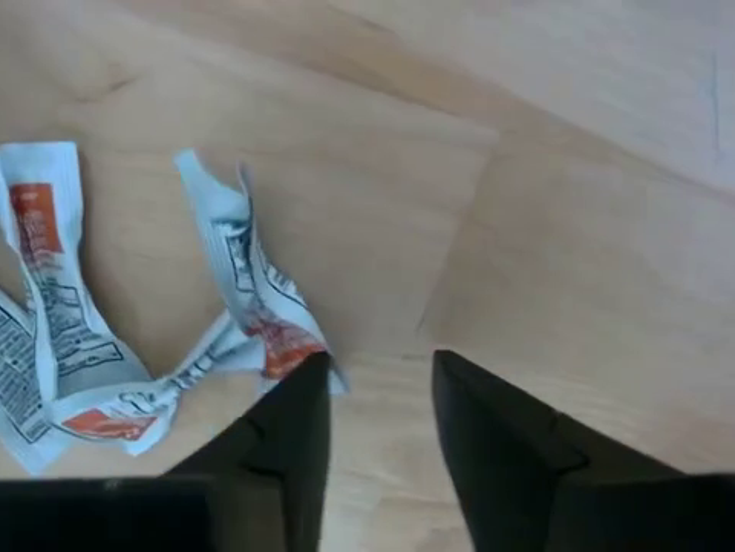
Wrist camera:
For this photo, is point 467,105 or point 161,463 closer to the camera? I'd say point 467,105.
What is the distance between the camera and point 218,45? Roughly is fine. The camera is 89 mm from point 218,45.
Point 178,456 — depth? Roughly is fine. About 130 mm.
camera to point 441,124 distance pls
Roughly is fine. Roughly 94 mm from the viewpoint.
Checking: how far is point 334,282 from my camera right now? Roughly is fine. It's roughly 108 mm from the lens.
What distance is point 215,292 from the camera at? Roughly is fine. Roughly 109 mm.
